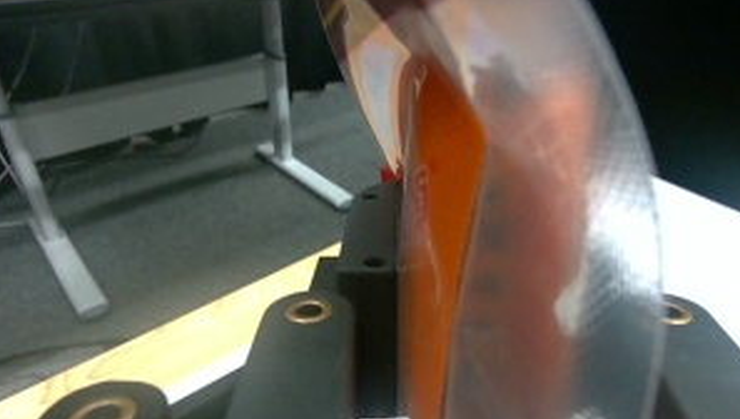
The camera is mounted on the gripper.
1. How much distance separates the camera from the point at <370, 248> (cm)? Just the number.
9.6
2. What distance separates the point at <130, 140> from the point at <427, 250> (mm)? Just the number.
2198
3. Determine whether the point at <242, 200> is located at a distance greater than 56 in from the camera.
Yes.
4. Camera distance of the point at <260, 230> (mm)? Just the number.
1662
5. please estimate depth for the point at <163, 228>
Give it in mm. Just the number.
1665
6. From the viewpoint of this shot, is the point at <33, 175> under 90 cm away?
No.
